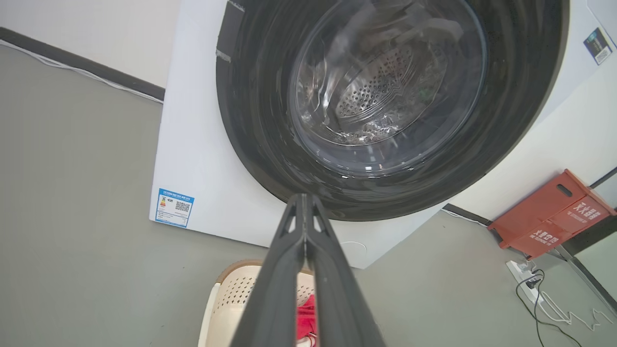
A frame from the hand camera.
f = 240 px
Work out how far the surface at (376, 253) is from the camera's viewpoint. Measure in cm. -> About 65.1 cm.
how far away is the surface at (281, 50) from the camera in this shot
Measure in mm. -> It's roughly 300 mm from the lens.
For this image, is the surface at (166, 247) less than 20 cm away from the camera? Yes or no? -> no
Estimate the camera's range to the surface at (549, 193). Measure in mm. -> I'd estimate 1019 mm.
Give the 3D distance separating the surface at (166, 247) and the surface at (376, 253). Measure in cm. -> My estimate is 52.7 cm.
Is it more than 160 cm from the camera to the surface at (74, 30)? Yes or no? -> no
